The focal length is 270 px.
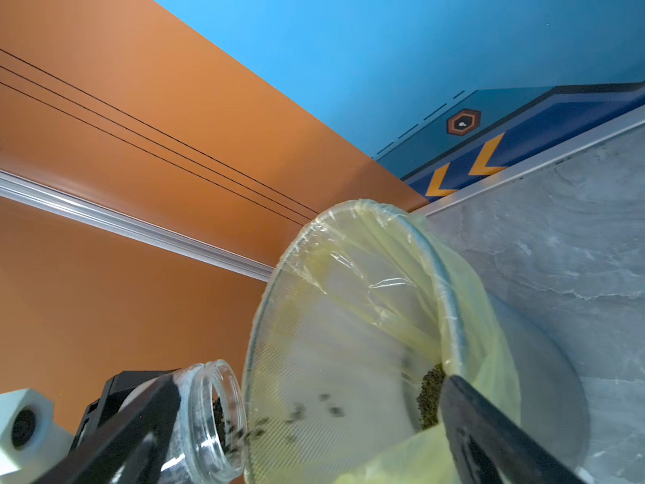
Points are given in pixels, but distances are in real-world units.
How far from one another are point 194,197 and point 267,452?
20.70 inches

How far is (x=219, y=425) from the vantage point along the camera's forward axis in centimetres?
18.3

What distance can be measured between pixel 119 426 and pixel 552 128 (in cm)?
53.3

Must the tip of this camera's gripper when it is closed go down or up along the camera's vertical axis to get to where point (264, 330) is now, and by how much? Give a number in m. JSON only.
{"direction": "down", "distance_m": 0.053}

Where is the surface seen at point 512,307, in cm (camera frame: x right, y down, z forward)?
(24.8, 7.9, 36.9)

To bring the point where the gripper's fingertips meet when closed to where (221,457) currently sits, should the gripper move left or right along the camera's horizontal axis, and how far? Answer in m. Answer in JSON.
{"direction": "left", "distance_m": 0.060}

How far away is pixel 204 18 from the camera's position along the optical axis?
30.2 cm

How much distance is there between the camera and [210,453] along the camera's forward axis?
0.168m

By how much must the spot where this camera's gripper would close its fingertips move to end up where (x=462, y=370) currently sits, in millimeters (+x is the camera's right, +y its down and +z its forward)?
(71, 8, 38)

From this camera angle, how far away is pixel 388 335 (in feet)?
1.209

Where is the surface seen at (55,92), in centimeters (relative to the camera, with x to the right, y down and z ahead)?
(-42.4, -22.1, 40.2)

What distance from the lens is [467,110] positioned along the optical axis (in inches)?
15.09

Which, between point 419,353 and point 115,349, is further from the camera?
point 115,349

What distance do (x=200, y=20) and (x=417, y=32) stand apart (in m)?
0.250

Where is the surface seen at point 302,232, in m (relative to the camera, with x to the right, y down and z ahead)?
(-0.024, -0.011, 0.315)

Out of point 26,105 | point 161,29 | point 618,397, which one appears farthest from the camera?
point 26,105

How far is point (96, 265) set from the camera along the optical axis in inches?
26.86

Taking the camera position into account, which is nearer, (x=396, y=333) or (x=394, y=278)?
(x=394, y=278)

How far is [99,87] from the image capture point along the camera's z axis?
388 mm

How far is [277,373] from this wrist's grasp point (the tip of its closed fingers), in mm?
247

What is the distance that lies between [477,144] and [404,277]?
26.5 cm

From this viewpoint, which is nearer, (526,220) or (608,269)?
(608,269)

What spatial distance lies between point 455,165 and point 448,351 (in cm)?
40.8

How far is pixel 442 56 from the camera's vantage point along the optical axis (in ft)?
1.064

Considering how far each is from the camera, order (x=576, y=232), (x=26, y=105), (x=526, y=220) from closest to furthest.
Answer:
(x=576, y=232)
(x=526, y=220)
(x=26, y=105)

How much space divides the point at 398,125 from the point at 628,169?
10.48 inches

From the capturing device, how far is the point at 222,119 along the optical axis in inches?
16.71
